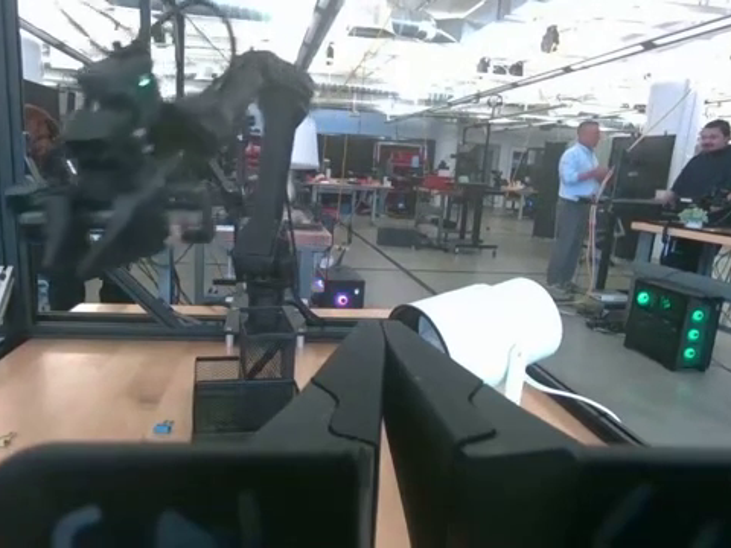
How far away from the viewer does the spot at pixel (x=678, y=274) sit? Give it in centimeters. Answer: About 344.5 cm
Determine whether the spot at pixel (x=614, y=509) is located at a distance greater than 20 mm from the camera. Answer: Yes
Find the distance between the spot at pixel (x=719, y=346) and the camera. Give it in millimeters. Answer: About 3403 mm
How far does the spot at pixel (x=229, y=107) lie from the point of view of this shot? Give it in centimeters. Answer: About 56.7 cm
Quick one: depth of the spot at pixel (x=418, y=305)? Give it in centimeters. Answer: About 47.8 cm
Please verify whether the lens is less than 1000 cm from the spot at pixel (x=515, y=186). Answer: Yes
